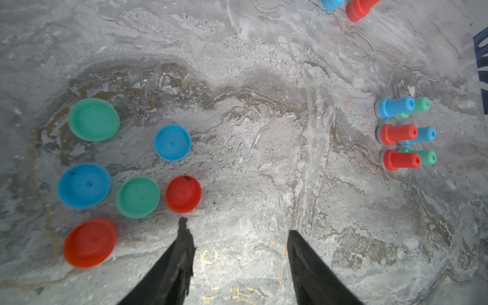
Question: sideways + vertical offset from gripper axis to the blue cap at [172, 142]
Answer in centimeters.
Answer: It's 5.2 centimeters to the left and 2.9 centimeters up in the gripper's frame.

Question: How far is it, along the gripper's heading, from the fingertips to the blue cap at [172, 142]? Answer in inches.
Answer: 2.2 inches more.

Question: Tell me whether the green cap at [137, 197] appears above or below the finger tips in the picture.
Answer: The green cap at [137, 197] appears above the finger tips in the picture.

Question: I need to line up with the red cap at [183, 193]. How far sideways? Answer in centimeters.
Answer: Looks like 4.4 centimeters to the left.

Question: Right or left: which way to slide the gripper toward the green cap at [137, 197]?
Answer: Easy: left.

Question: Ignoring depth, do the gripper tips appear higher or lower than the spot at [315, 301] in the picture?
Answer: In the picture, the gripper tips appear higher than the spot at [315, 301].

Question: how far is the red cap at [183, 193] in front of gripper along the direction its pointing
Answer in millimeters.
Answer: Roughly 40 millimeters.

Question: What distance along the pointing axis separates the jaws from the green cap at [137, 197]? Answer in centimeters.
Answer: Close to 2.9 centimeters.

